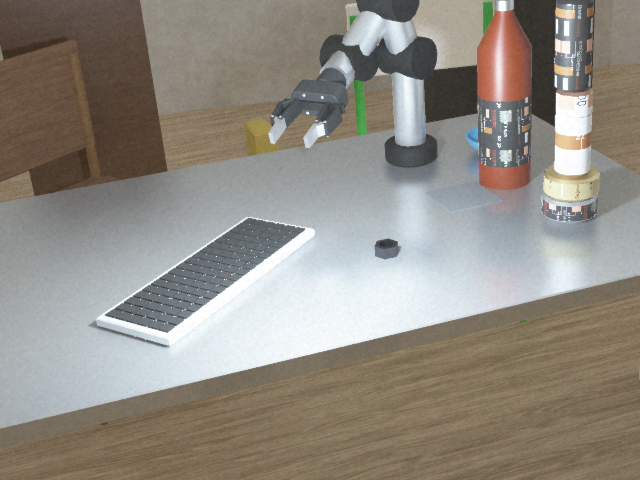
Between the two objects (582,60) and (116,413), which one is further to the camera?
(582,60)

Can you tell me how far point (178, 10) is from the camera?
4.582 metres

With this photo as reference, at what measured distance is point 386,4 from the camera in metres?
1.615

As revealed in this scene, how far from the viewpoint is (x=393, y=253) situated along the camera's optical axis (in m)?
1.452

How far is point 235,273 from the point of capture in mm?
1417

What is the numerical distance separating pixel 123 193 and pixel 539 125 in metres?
0.813

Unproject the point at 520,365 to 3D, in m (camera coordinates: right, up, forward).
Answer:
(0.525, -0.329, 2.560)

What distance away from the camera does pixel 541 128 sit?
1901 mm

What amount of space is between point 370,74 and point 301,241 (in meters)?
0.384

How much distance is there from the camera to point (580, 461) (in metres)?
2.196

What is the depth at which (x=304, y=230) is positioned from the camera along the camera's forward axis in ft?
5.031

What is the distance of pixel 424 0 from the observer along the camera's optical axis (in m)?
2.736

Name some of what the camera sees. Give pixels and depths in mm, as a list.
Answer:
- nut (386, 248): 1447 mm
- bottle (504, 102): 1581 mm

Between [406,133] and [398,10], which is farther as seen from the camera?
[406,133]

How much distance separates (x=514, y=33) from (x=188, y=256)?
0.622 meters

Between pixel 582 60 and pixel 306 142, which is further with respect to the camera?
pixel 306 142

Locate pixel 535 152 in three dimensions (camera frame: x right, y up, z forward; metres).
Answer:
(0.395, 0.160, 1.790)

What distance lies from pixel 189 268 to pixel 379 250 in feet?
0.927
